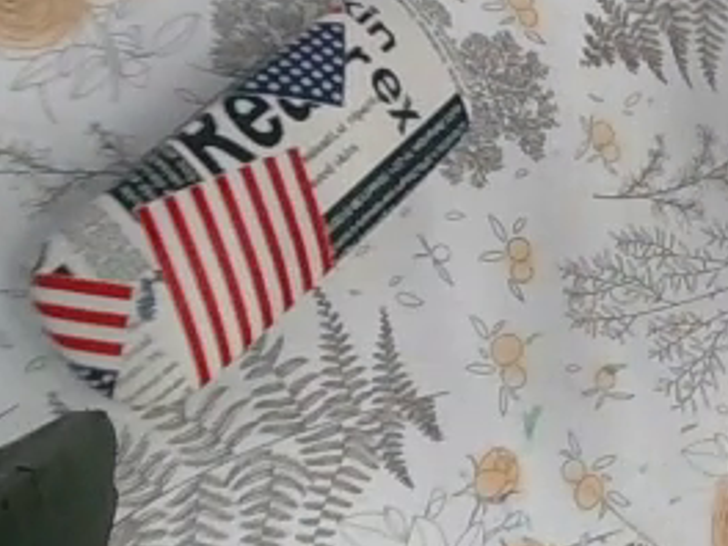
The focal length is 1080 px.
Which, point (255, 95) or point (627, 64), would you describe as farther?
point (627, 64)

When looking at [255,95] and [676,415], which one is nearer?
[255,95]

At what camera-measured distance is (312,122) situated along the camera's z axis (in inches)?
12.58

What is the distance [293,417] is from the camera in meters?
0.35

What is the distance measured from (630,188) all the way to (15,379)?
0.765ft

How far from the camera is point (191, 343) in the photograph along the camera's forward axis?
0.30 m

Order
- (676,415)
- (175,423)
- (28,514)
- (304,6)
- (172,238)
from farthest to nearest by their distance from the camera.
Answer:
(676,415), (304,6), (175,423), (172,238), (28,514)

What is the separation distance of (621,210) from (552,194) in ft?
0.10

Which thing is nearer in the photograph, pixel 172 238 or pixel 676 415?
pixel 172 238

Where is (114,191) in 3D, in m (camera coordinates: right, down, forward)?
(-0.068, -0.022, 0.300)

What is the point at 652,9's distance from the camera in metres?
0.43

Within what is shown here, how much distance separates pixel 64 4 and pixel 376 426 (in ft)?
0.54

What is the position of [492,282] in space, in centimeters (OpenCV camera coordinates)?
(4.6, 0.4, 38.1)

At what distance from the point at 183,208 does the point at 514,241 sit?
0.13 meters

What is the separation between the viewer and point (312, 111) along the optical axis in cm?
32.0

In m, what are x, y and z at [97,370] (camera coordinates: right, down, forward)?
(-0.072, 0.027, 0.297)

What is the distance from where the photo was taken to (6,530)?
11.4 centimetres

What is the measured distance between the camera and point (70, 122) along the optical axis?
33.3cm

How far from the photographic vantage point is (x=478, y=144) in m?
0.39

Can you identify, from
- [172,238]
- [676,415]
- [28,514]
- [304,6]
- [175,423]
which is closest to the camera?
[28,514]

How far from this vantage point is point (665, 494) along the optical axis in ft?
1.30

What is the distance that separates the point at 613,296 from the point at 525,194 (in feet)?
0.17

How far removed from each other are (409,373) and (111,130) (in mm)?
124
